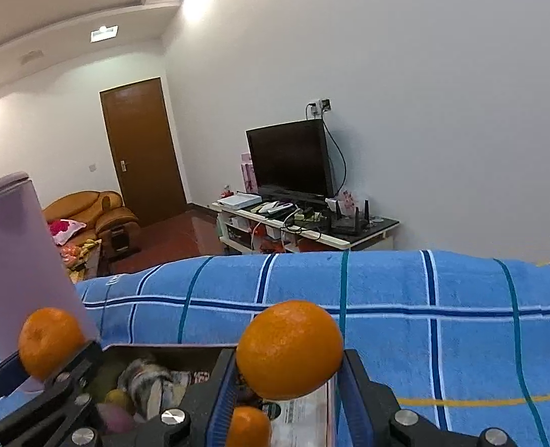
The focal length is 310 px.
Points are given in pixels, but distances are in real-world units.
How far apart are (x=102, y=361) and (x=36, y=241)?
0.606 ft

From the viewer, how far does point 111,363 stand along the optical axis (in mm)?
235

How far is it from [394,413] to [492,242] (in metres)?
1.319

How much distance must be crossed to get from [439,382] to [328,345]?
162 mm

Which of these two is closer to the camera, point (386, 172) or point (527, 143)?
point (527, 143)

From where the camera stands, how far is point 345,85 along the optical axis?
1.515 metres

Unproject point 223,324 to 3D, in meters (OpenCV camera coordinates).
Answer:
(-0.049, 0.093, 0.278)

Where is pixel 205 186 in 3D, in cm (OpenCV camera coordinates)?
(-84.1, -46.5, 373.0)

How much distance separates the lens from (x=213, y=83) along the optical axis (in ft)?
9.161

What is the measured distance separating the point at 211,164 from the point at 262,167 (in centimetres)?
137.0

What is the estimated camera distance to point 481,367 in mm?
187

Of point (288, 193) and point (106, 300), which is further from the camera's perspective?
point (288, 193)

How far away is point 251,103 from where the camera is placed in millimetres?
2340

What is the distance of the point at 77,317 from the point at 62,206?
12.037 ft

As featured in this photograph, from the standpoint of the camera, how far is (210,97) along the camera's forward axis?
292.6cm

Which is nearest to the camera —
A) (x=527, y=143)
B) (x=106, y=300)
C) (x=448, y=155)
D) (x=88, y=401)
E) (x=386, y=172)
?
(x=88, y=401)

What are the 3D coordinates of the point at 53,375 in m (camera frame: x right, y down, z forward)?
(-0.113, 0.069, 0.112)

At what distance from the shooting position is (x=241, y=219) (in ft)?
7.433

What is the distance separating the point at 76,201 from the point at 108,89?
164.0 centimetres

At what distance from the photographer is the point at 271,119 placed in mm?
2178

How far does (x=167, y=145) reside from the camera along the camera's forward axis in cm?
420.4

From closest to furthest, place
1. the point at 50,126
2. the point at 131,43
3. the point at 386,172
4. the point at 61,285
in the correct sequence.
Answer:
the point at 61,285 < the point at 386,172 < the point at 50,126 < the point at 131,43

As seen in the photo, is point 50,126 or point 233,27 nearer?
point 233,27
